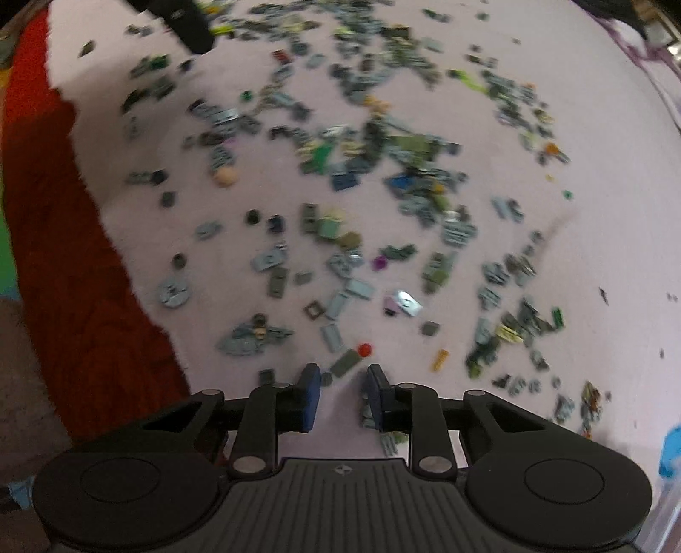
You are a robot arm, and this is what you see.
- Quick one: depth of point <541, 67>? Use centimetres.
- Looks like 27 cm.
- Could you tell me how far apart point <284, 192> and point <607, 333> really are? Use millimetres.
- 308 mm
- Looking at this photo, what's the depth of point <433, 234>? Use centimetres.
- I'd say 19 cm.
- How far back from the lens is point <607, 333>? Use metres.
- It's roughly 0.23 m from the lens.
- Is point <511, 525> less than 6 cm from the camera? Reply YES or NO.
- YES
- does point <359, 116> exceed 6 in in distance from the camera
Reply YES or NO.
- YES
